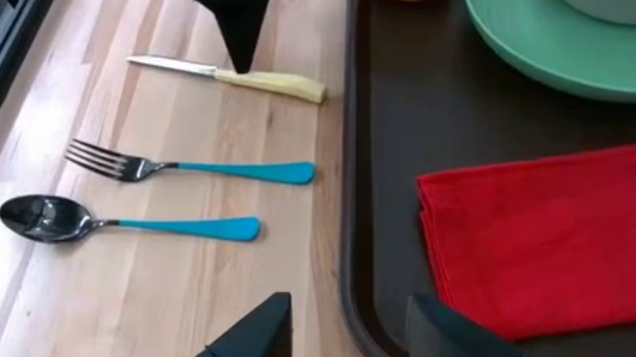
Input: To reach the tray at (x=447, y=112) from the image centre, should the gripper move away from or towards the image's left edge?
Output: Away from.
Input: Which way should the camera pan to bring the tray at (x=447, y=112) to the middle of the frame: right or left?
Output: Right.
